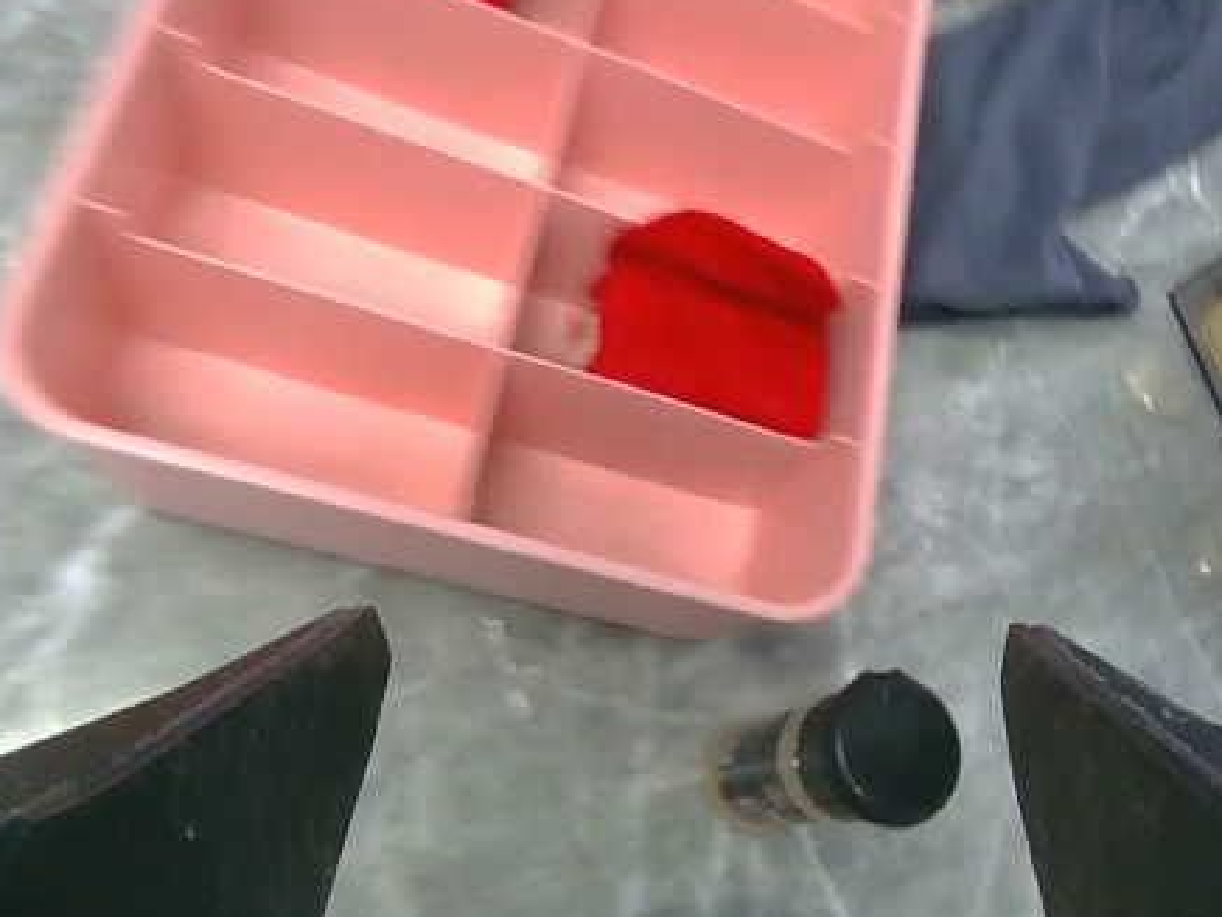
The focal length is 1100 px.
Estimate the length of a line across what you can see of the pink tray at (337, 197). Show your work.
Physical size ≈ 24.4 cm
Edge pixels: (65, 152), (900, 252)
Apparent size = √((900 - 65)² + (252 - 152)²) = 841 px
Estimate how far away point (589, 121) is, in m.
0.40
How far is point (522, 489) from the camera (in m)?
0.38
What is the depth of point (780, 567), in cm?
37.1
